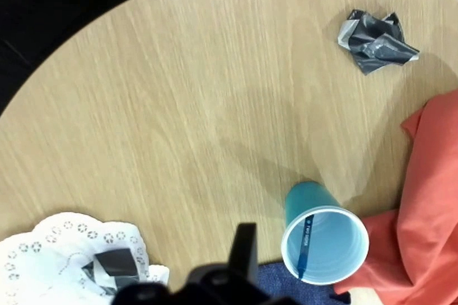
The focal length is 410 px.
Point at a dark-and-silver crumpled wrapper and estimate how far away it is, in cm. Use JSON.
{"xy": [375, 42], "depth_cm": 45.0}
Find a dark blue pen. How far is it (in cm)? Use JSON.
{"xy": [305, 247], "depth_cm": 47.1}
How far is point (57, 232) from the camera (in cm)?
52.9
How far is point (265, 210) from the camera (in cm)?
55.4
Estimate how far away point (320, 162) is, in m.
0.536
